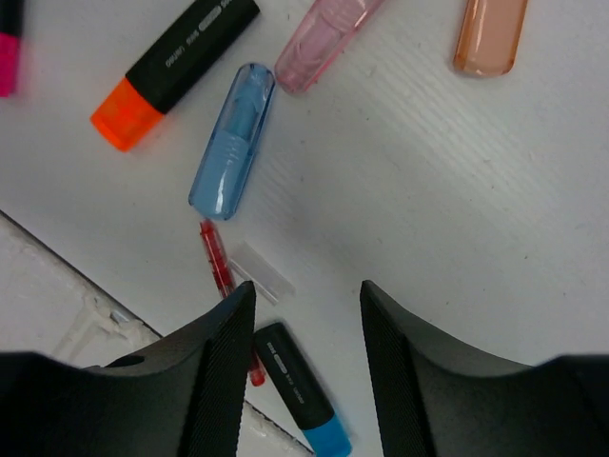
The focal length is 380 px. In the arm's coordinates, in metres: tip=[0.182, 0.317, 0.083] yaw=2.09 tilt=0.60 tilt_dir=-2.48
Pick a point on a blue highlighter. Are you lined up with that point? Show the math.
Blue highlighter: pixel (230, 142)
Spot straight below the gripper: (321, 229)
Gap right in the picture ≈ -0.047 m
Gap up in the picture ≈ 0.050 m
Picture right, in the arm's axes = (cos(yaw), sin(yaw)) = (cos(2.09), sin(2.09)) = (-0.496, 0.868)
Picture up, in the arm's axes = (-sin(yaw), cos(yaw)) = (-0.868, -0.496)
Move = gap right × picture right + gap up × picture up = -0.047 × (-0.496, 0.868) + 0.050 × (-0.868, -0.496) = (-0.020, -0.066) m
New position = tip + move = (0.182, 0.317) + (-0.020, -0.066) = (0.162, 0.251) m
Distance to move = √((-0.020)² + (-0.066)²) = 0.069 m
Lined up (within 0.02 m)? 0.069 ≥ 0.02, so no
